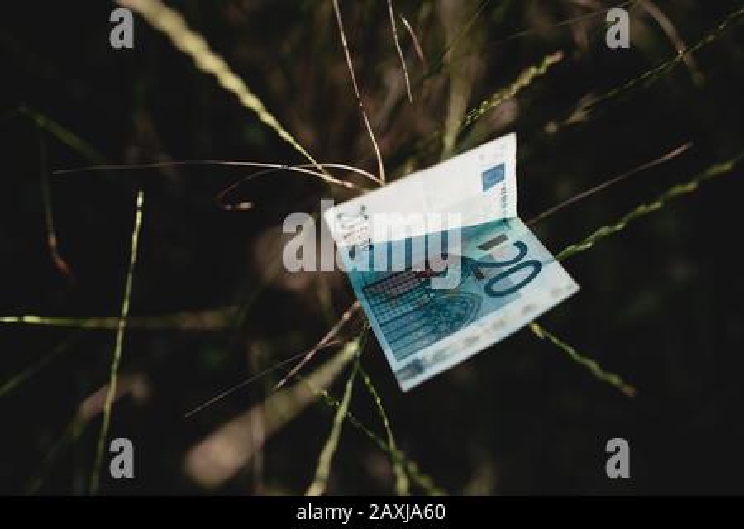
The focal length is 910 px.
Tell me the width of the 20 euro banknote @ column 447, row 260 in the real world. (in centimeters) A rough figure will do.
approximately 8 centimetres

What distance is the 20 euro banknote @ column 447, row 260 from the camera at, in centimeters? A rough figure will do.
approximately 34 centimetres

